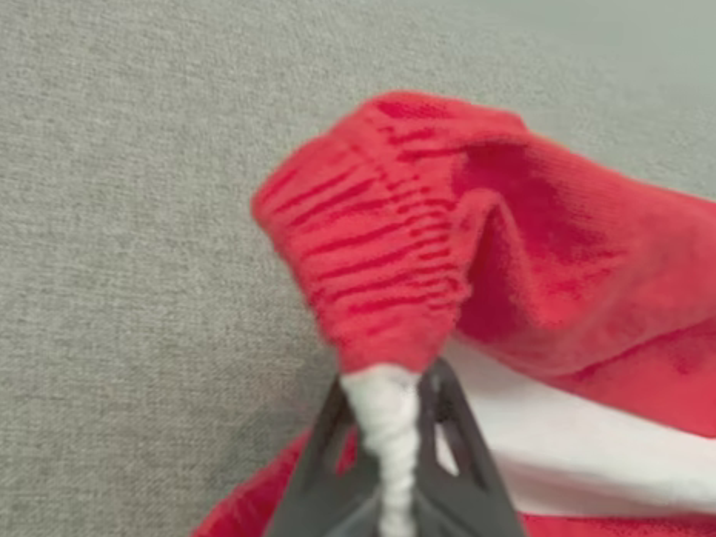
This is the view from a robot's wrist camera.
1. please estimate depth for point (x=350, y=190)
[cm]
9.0 cm
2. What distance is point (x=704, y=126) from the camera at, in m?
0.381 m
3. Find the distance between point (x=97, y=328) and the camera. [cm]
16.2 cm
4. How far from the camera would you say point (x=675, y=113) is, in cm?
37.6 cm
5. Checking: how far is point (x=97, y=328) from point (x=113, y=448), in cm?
2.9 cm
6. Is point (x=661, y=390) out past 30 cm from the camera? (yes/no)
no
